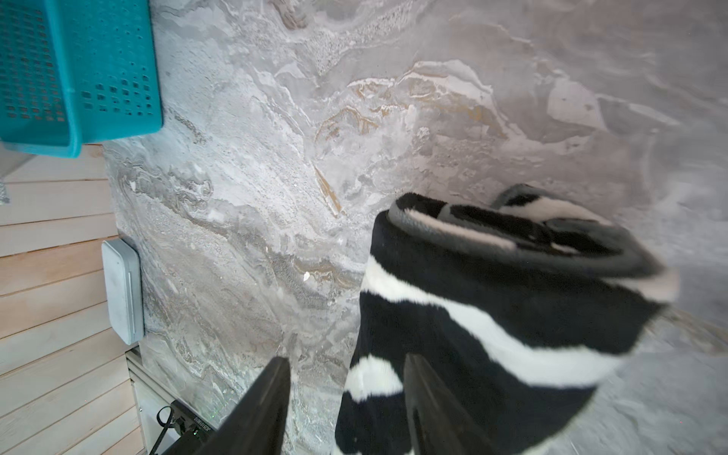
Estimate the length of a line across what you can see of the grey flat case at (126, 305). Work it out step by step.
Physical size ≈ 21.2 cm
Endpoints: (118, 238), (131, 345)
Apparent size = sqrt((131 - 118)^2 + (345 - 238)^2) = 108 px
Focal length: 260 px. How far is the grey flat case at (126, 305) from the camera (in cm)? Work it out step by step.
Depth = focal length * physical size / apparent size = 260 * 21.2 / 108 = 51.0 cm
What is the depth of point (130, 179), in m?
0.454
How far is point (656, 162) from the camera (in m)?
0.142
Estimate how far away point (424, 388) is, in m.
0.075
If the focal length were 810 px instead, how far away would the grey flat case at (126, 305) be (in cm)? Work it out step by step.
Depth = focal length * physical size / apparent size = 810 * 21.2 / 108 = 159.0 cm
